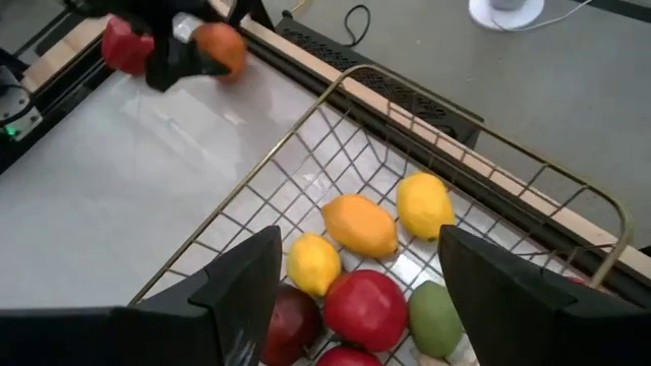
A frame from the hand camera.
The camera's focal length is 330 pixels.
Of the surface at x=333, y=324 and the surface at x=583, y=165, the one with the larger depth is the surface at x=583, y=165.
Of the surface at x=583, y=74 and the surface at x=333, y=119, the camera is closer to the surface at x=333, y=119.
Straight-line distance, the surface at x=583, y=74 to the surface at x=333, y=324: 1.513 m.
